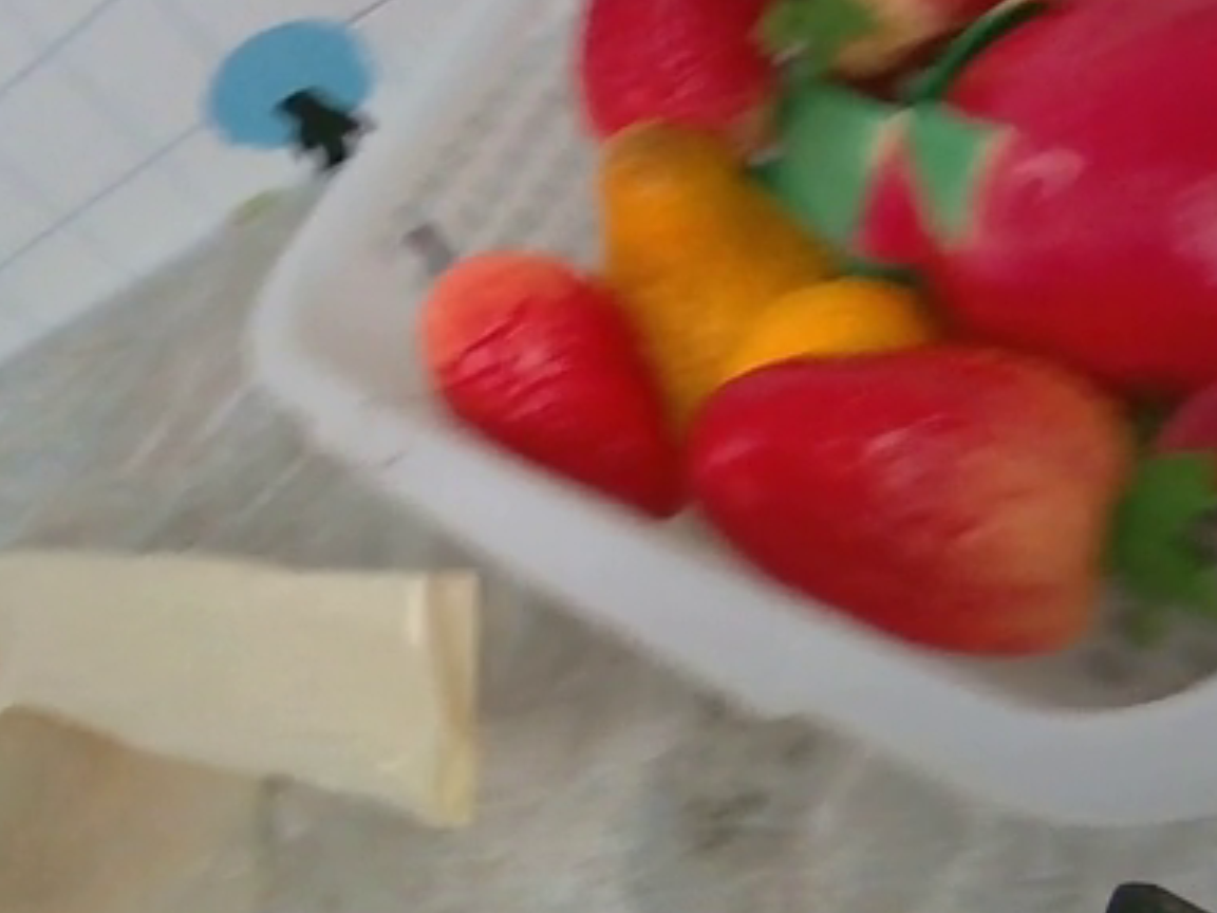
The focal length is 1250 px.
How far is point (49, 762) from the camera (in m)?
0.449
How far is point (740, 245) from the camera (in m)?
0.290
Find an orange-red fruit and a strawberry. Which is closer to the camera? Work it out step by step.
Orange-red fruit: at (930, 489), depth: about 20.2 cm
Strawberry: at (670, 36), depth: about 30.1 cm
Depths: 20.2 < 30.1
Closer to the camera: orange-red fruit
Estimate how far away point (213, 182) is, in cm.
64.1
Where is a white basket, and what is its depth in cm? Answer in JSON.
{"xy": [1113, 733], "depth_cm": 14.5}
